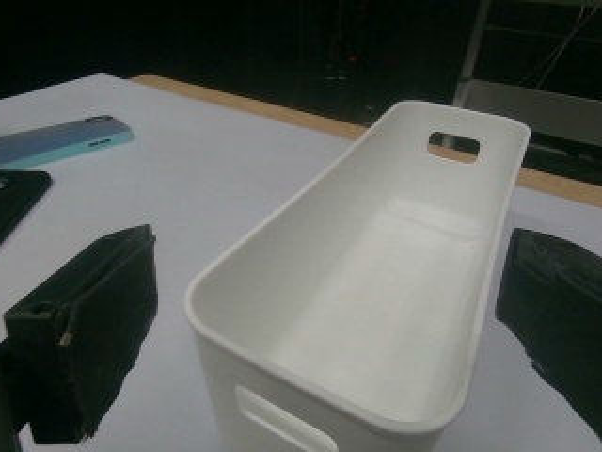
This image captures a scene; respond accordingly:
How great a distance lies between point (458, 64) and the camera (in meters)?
1.695

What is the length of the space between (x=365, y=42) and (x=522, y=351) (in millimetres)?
2106

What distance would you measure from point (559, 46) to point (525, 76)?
148mm

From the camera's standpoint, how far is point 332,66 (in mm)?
2026

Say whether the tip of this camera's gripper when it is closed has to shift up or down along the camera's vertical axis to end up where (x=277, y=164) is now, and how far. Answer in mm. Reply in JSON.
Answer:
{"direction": "up", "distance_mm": 72}

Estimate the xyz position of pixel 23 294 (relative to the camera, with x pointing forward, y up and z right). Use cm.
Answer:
(26.8, -4.7, -18.8)

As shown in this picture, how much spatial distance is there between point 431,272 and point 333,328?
93mm

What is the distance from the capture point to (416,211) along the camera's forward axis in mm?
363

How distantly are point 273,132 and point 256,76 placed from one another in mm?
1220

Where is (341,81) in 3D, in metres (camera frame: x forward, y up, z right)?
(1.995, 0.701, 0.195)

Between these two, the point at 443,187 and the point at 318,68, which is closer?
the point at 443,187

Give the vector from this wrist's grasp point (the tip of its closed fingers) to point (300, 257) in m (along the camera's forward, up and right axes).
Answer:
(0.117, -0.011, -0.005)

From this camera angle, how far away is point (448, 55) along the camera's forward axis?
1679 millimetres

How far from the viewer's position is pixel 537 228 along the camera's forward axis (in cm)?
36.8

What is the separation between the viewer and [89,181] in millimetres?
393

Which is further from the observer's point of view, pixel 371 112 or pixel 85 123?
pixel 371 112

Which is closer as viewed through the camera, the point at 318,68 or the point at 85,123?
the point at 85,123

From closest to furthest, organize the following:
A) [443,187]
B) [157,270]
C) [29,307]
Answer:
[29,307]
[157,270]
[443,187]

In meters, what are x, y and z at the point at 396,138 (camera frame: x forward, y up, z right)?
(0.335, 0.071, 0.077)

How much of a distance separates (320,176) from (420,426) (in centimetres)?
13.9

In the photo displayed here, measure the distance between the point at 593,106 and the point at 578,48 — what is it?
10.37 inches

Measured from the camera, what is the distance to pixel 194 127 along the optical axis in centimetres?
51.4

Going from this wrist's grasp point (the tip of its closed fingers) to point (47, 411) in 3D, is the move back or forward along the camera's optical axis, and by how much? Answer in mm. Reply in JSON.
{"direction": "back", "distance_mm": 48}

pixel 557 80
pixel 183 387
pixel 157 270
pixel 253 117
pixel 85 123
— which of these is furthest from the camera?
pixel 557 80

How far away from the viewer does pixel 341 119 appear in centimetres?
214.8

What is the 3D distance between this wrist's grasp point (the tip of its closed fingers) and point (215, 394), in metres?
0.083

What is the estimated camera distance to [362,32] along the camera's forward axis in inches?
80.59
